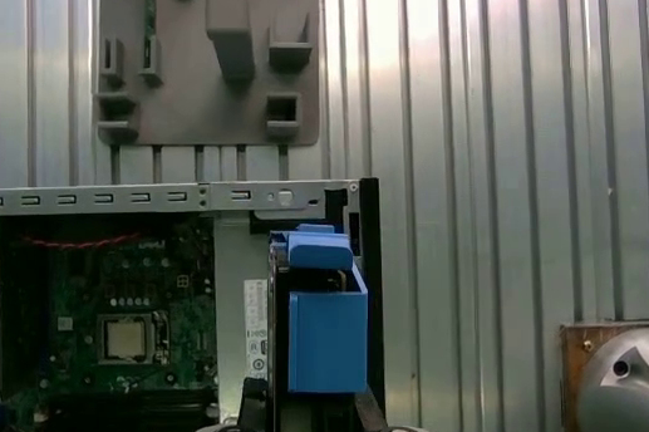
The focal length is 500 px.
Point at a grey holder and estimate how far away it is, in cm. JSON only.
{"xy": [209, 3], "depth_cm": 32.8}
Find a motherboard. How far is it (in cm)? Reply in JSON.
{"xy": [85, 313], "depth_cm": 44.5}
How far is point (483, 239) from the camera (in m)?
0.469
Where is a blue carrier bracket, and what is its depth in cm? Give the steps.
Location: (325, 319)
Edge pixels: (291, 309), (367, 308)
Size in pixels = √((367 − 291)² + (309 − 308)²) = 76 px
Physical size ≈ 1.9 cm
Distance from the camera = focal length × physical size / size in pixels = 500 × 1.9 / 76 = 12.5 cm
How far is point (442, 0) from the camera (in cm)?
47.7
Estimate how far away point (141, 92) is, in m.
0.461
